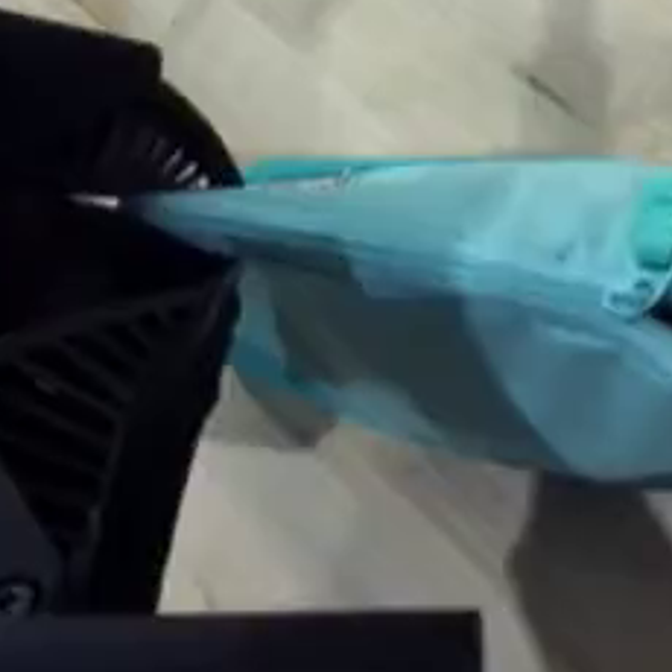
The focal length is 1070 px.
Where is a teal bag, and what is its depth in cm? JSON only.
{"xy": [460, 281], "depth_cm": 27.1}
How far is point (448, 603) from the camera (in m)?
0.34
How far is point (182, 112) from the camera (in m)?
0.31
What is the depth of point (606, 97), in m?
0.37
